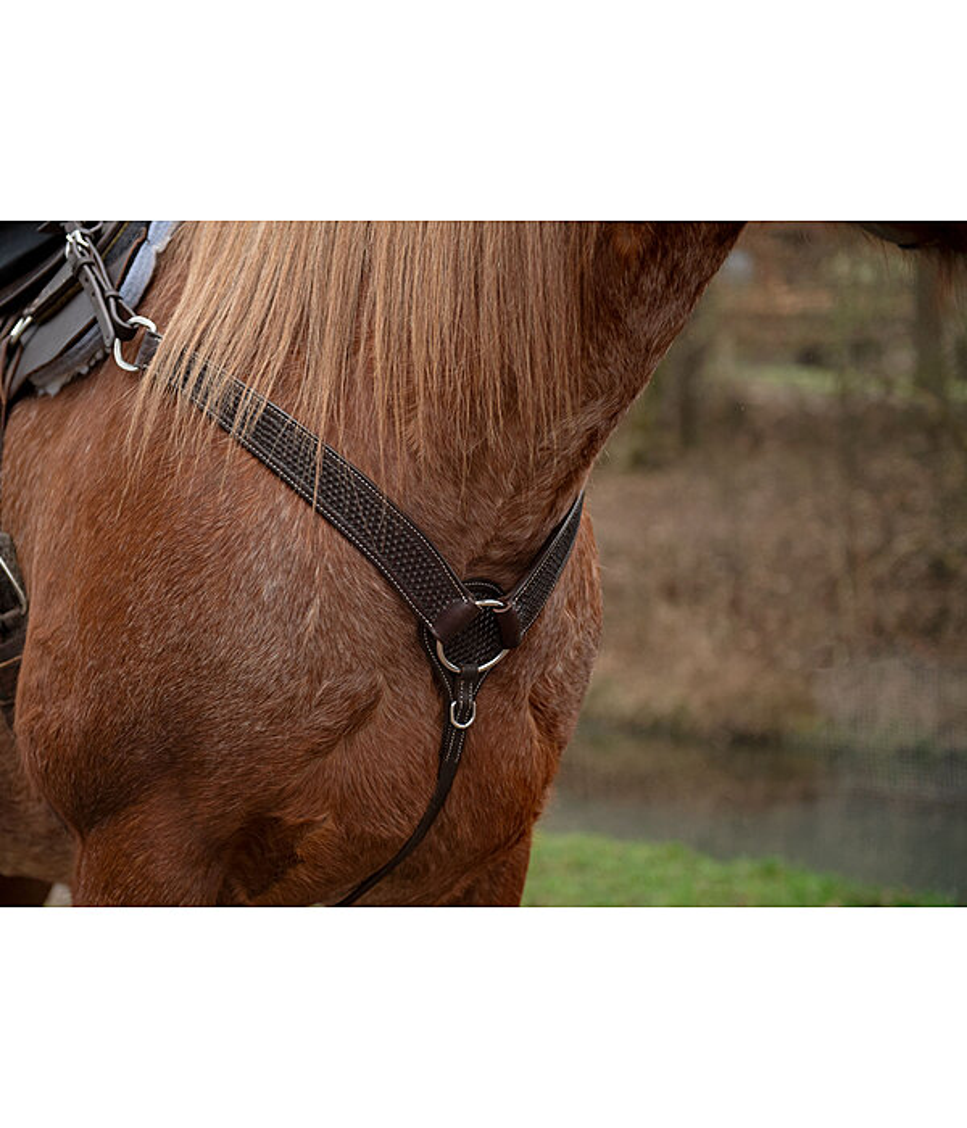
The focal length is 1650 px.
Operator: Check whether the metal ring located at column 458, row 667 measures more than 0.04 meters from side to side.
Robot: Yes
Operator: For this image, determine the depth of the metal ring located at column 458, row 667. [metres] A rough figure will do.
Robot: 1.4 meters
